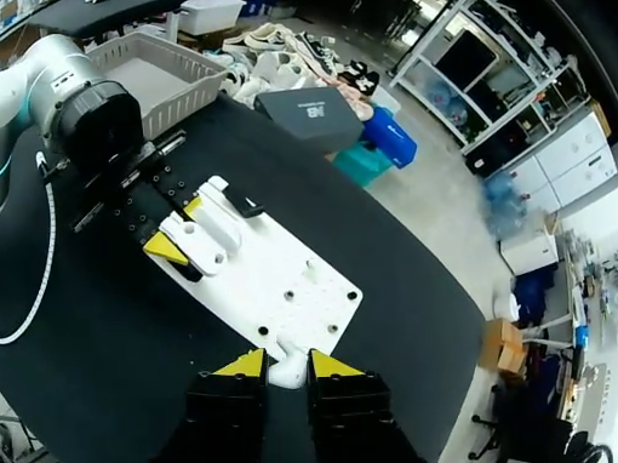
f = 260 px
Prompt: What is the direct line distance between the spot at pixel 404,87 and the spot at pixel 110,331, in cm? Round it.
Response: 349 cm.

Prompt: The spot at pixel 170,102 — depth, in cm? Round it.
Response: 33 cm.

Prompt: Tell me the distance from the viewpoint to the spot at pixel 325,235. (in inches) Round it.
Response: 16 in.

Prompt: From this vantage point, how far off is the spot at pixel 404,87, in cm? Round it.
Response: 272 cm.

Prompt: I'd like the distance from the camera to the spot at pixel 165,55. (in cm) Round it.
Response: 41 cm.

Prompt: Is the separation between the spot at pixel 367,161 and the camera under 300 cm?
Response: Yes.

